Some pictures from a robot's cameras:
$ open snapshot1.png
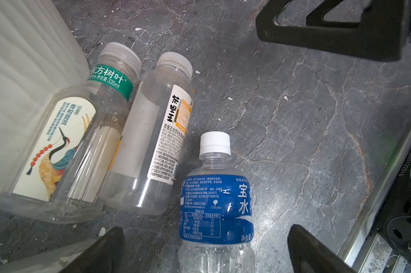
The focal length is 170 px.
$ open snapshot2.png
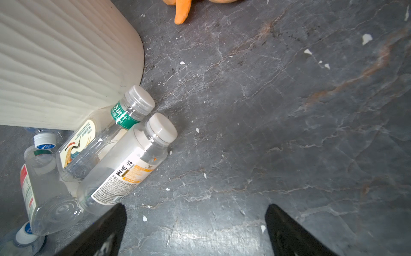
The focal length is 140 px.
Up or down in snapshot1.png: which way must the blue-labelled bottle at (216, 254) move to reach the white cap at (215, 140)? Up
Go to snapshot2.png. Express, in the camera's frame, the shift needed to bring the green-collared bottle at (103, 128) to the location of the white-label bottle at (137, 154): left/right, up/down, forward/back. Right: 58 mm, down: 27 mm and back: 30 mm
